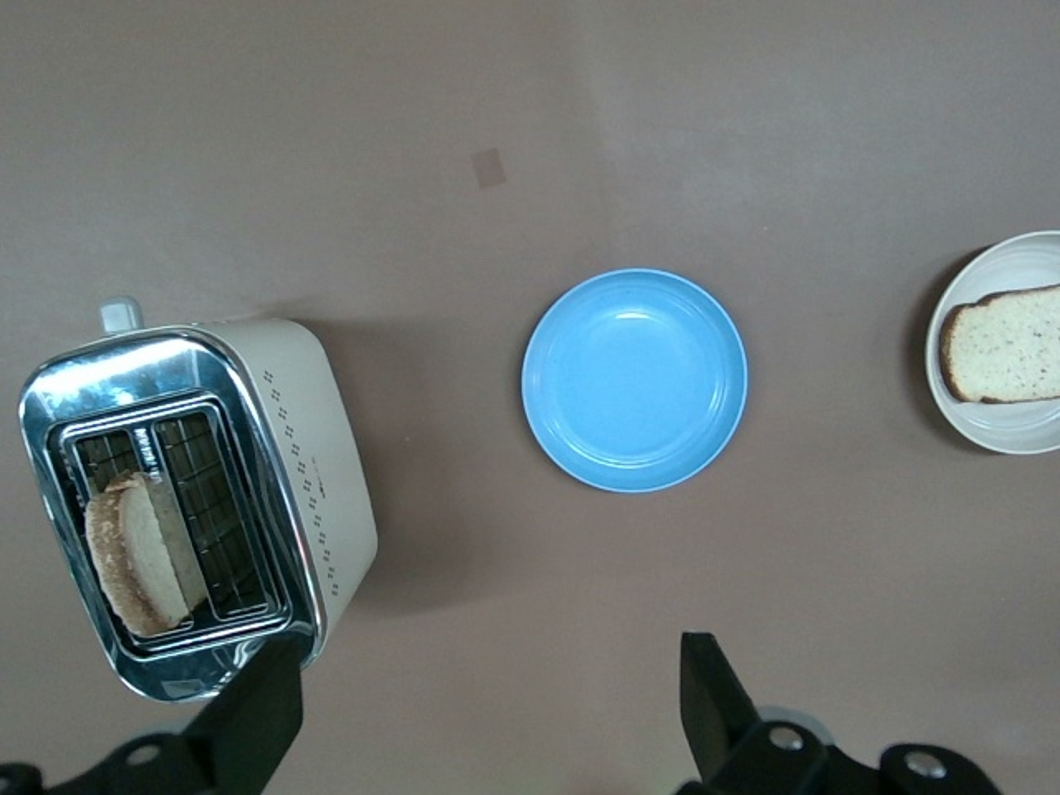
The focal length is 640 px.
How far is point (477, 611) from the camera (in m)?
0.62
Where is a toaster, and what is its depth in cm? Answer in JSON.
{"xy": [226, 413], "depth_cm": 39.9}
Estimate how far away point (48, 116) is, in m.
0.54
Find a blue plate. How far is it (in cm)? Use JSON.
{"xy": [635, 365], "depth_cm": 57.6}
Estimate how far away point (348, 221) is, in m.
0.56
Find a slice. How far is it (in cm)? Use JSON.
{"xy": [141, 550], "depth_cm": 38.4}
